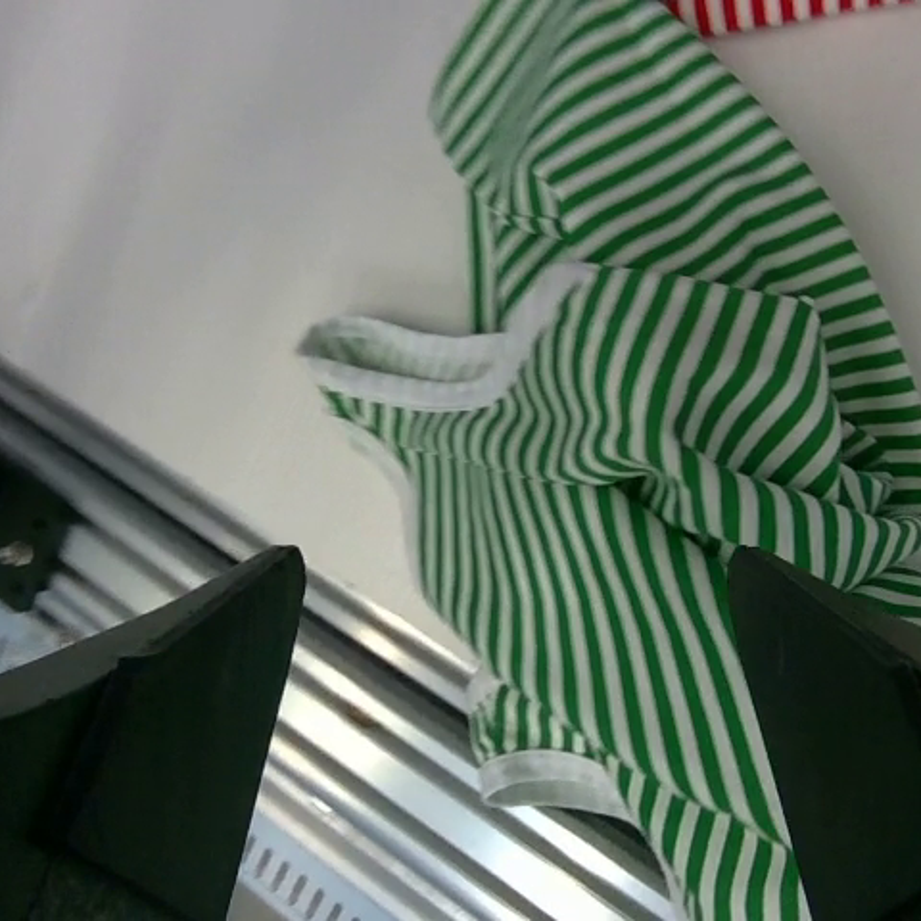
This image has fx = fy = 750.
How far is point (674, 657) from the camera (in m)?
0.23
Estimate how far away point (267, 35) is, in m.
0.35
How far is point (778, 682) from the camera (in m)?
0.12
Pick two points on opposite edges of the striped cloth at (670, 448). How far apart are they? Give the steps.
True span ≈ 19.5 cm
Opposite edges: (415, 551), (902, 355)
Span in pixels = √((902 - 415)² + (551 - 355)²) = 525 px
